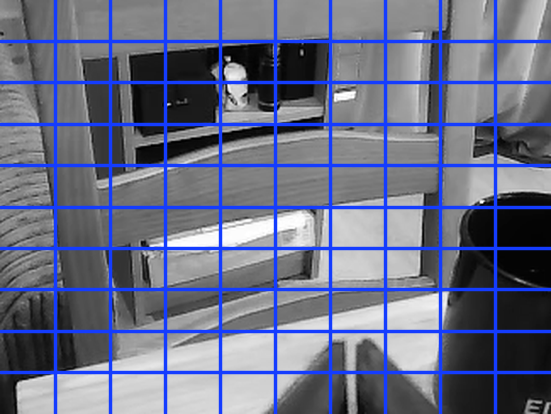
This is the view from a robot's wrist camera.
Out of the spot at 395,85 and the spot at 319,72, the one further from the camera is the spot at 395,85.
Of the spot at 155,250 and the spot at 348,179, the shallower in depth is the spot at 348,179.
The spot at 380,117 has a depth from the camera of 1.75 metres.
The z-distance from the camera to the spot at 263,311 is 0.60 metres.
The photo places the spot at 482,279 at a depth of 0.32 metres.
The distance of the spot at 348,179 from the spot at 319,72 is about 0.83 metres.
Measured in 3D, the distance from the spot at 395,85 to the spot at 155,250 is 0.66 metres.
